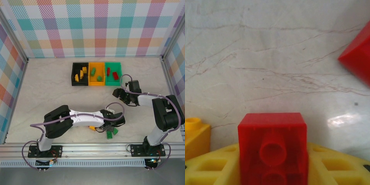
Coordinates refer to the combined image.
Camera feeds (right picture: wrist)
The straight-line distance between the pale marble-patterned tabletop near (267, 57) and the small red plastic studded brick near (273, 150) is 5.0cm.
The small red plastic studded brick near (273, 150) has a depth from the camera of 6.8cm.
The camera is separated from the spot at (218, 144) by 9.6cm.
Relative to the camera, the pale marble-patterned tabletop near (267, 57) sits at a depth of 8.7cm.
The distance from the spot at (313, 71) to the spot at (355, 22) is 3.5cm.
